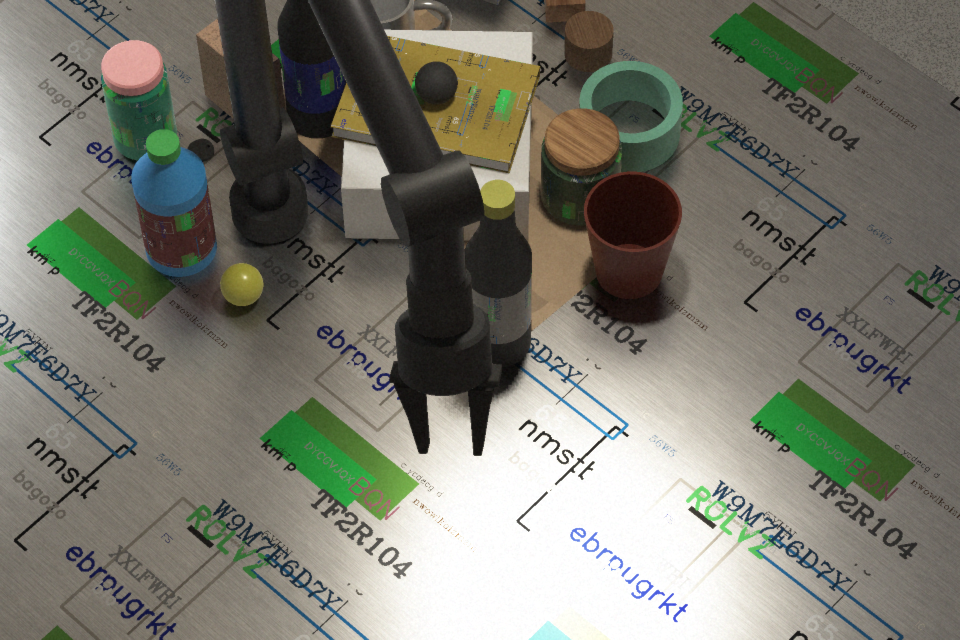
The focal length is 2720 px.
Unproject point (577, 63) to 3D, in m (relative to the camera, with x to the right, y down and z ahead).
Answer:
(0.096, -0.252, 2.672)

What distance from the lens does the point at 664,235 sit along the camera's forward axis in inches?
99.23

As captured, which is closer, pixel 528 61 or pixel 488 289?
pixel 488 289

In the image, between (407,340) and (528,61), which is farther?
(528,61)

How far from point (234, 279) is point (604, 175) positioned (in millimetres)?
354

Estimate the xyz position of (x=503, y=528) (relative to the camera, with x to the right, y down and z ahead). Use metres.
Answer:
(0.021, 0.184, 2.403)

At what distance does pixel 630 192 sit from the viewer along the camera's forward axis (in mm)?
2509

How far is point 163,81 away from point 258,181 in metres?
0.140

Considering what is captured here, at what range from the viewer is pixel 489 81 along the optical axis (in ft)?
8.365

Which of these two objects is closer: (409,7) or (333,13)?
(333,13)

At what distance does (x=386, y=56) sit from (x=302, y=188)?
56.3 centimetres

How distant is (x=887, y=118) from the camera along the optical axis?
264.4 centimetres

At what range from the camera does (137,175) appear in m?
2.462

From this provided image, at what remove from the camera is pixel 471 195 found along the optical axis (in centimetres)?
200.0

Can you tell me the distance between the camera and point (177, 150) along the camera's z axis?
2430mm

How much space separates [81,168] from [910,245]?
0.794 m

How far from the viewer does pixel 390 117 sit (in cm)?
200.5
